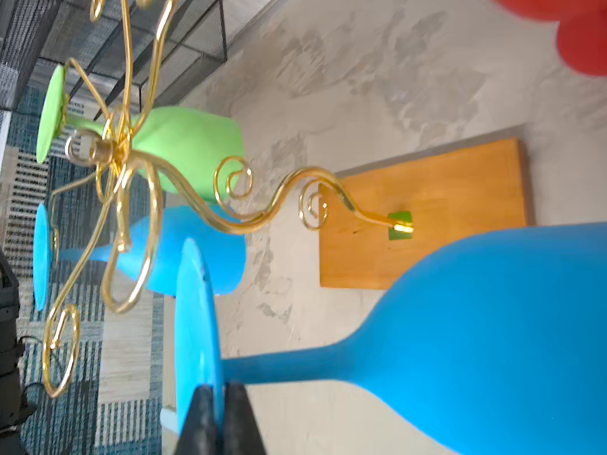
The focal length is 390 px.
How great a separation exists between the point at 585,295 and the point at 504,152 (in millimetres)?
263

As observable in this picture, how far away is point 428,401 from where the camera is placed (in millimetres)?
136

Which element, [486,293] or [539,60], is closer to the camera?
[486,293]

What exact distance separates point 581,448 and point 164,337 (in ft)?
2.802

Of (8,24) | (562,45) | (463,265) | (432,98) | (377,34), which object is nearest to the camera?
(463,265)

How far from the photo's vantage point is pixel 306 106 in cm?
57.1

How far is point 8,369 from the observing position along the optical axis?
383 millimetres

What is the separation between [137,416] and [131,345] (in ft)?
0.436

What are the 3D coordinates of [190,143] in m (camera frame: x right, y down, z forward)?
(-0.101, -0.070, 0.330)

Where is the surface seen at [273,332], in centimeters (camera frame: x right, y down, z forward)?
(-4.9, 13.6, 57.3)

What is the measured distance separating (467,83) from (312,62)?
230mm

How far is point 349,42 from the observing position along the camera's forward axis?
52.9cm

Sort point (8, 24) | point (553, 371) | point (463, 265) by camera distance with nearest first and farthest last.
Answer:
point (553, 371), point (463, 265), point (8, 24)

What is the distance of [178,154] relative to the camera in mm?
325

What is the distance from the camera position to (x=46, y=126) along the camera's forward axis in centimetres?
27.5

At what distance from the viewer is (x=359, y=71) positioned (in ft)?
1.683

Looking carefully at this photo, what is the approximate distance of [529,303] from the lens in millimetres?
137

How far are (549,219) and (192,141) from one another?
30.0cm

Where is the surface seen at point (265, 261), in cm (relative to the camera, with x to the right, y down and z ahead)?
(-6.4, 4.6, 60.0)

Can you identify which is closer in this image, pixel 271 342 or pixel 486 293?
pixel 486 293

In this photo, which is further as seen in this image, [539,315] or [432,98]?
[432,98]

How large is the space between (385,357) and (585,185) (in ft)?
0.967

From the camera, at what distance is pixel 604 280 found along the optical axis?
143 mm
